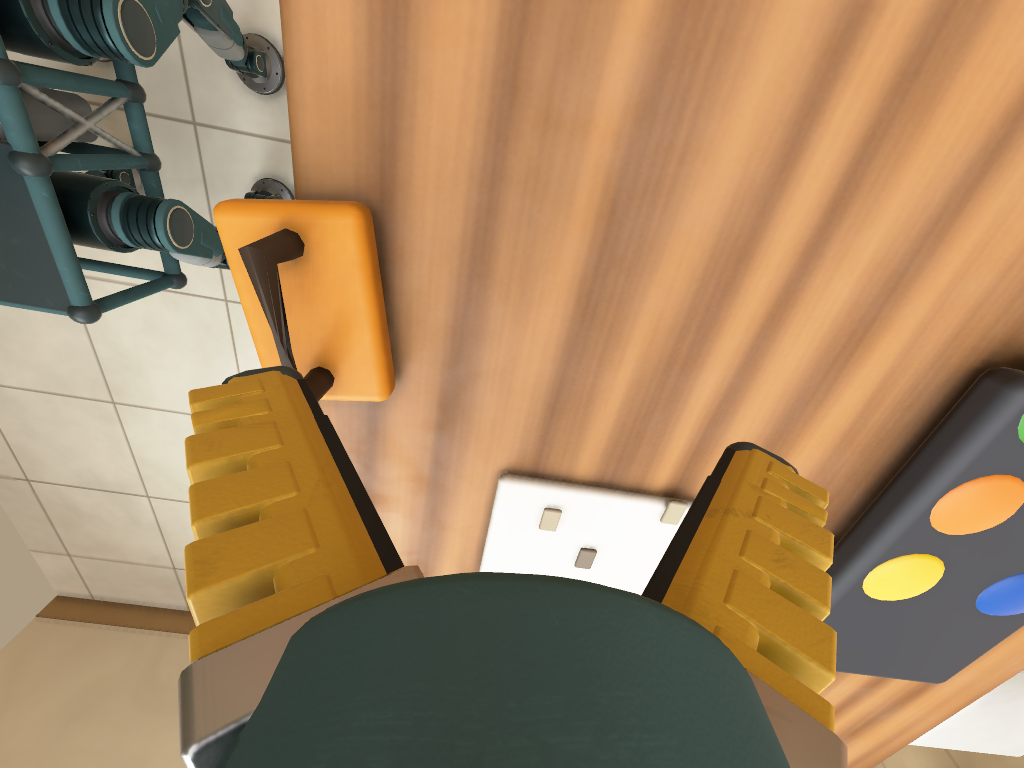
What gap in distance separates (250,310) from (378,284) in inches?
2.19

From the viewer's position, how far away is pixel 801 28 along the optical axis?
139 mm

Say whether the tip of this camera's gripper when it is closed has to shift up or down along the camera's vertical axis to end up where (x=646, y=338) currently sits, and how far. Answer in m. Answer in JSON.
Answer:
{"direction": "up", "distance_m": 0.041}

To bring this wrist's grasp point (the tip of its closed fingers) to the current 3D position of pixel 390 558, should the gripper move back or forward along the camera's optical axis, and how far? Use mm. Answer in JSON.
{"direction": "back", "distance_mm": 53}

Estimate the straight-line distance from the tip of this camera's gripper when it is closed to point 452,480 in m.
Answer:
0.137

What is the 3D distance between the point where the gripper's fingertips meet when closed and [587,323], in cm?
9.6

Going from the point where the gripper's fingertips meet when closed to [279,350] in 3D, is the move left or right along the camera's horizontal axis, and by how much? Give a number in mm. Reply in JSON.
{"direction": "left", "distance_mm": 91}

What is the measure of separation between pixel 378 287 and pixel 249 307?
0.181 ft

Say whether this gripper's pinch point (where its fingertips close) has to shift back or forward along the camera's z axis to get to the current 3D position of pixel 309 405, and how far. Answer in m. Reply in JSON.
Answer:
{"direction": "back", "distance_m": 0.023}

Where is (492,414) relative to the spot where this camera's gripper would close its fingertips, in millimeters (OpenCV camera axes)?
(-11, -2, 103)

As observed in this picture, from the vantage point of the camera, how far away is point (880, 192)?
0.533 ft

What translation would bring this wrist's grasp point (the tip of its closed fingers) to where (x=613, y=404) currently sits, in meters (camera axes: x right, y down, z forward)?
(0.053, -0.008, 0.098)

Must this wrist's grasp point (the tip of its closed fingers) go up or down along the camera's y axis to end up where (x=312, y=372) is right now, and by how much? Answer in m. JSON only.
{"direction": "up", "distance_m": 0.024}

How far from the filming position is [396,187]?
166 millimetres

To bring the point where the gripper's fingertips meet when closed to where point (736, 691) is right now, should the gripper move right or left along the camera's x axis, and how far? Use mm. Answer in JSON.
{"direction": "right", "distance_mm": 23}

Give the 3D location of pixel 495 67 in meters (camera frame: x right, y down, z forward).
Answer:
(-0.006, -0.114, 0.146)

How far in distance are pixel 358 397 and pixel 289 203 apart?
3.39 inches

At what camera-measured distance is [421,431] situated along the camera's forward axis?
22.6 cm

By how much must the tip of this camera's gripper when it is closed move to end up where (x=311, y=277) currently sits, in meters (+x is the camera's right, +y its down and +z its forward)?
(-0.083, -0.062, 0.050)

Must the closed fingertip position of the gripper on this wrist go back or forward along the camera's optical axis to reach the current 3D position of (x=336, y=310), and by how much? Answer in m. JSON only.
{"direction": "forward", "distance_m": 0.056}
